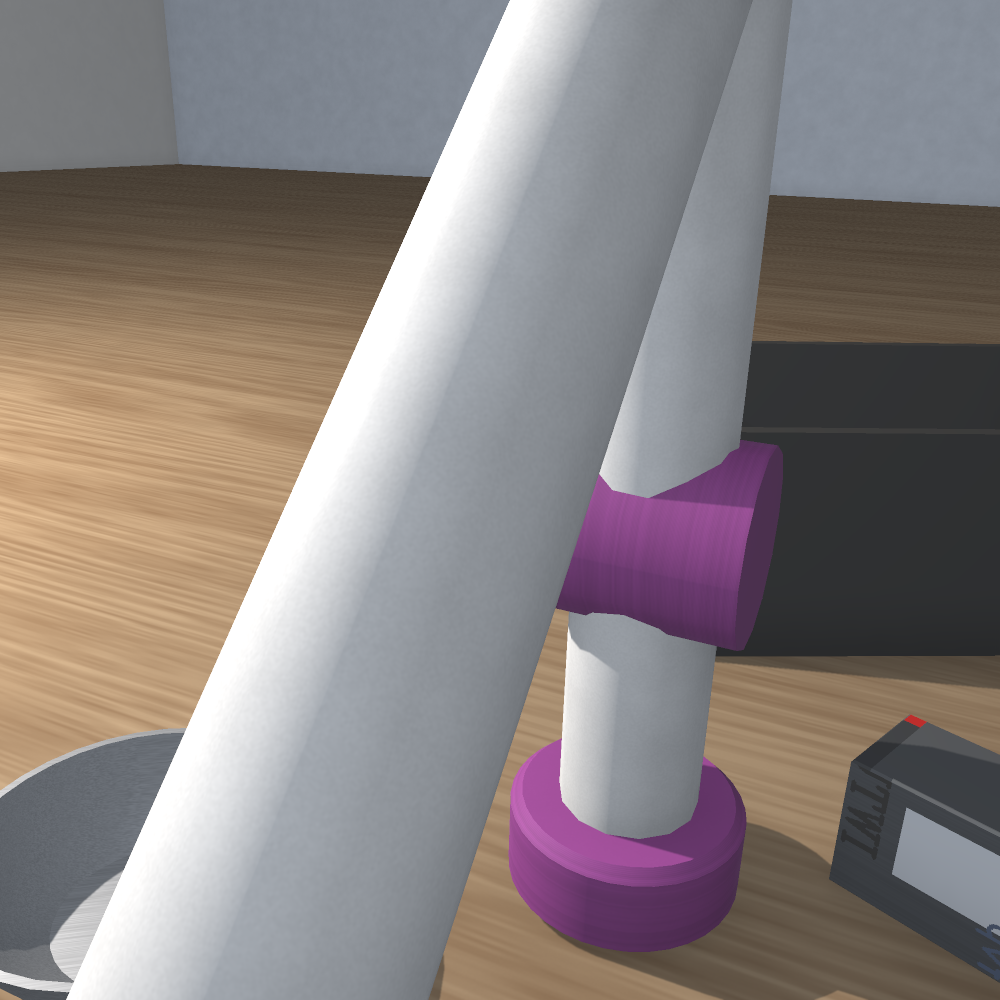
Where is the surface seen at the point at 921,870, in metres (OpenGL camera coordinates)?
(0.139, -0.122, -0.319)

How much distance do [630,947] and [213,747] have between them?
22.5cm

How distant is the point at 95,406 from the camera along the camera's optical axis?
0.88 metres

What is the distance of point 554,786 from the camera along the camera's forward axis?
1.114 ft

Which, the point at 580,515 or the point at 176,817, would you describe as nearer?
the point at 176,817

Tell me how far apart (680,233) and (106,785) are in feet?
0.91

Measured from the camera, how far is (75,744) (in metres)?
0.41

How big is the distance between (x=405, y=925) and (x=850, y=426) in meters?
0.59

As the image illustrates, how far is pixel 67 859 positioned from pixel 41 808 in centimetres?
2.0

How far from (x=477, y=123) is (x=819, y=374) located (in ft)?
1.69

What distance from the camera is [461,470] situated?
0.467 ft

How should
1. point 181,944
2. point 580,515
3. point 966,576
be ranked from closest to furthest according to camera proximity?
1. point 181,944
2. point 580,515
3. point 966,576

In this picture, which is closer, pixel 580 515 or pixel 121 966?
pixel 121 966

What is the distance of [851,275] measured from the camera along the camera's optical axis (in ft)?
5.76

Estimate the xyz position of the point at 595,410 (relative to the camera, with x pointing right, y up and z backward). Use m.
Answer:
(0.016, 0.015, -0.159)

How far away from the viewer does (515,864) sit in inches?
13.15

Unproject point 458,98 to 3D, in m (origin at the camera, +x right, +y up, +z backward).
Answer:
(-0.176, 1.698, -4.079)

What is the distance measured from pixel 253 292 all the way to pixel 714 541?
51.28 inches

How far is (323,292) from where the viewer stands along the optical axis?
1.46 metres

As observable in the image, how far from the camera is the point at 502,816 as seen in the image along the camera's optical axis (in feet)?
1.24

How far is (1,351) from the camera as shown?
3.499 feet

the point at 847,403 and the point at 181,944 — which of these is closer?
the point at 181,944

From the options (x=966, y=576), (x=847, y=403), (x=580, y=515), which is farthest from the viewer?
(x=847, y=403)
